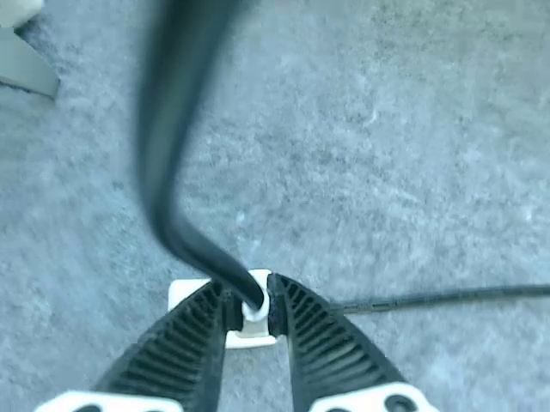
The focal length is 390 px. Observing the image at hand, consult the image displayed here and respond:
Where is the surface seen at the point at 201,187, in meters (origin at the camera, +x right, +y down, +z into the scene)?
(-0.043, -0.010, 0.197)

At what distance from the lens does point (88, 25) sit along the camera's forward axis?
0.219m

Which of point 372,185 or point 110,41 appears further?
point 110,41

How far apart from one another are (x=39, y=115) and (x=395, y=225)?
198 mm

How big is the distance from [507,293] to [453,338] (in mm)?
32

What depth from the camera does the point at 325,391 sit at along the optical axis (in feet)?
0.264

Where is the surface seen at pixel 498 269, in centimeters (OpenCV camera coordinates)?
(9.8, 2.9, 18.0)

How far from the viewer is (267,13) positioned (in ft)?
0.695

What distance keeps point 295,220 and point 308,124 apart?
0.050 metres

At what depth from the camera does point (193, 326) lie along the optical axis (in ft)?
0.324

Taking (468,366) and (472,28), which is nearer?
(468,366)

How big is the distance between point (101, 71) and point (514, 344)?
247mm

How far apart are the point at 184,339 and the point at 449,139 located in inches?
6.24

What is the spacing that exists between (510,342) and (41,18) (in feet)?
0.980

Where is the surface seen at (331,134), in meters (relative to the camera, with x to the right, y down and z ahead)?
(0.024, -0.037, 0.197)

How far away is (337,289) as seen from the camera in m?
0.184

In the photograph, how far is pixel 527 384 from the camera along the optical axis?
171 millimetres

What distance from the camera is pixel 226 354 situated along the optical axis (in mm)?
183

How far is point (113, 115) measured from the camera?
0.208 m

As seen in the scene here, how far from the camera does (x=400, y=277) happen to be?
18.2 cm
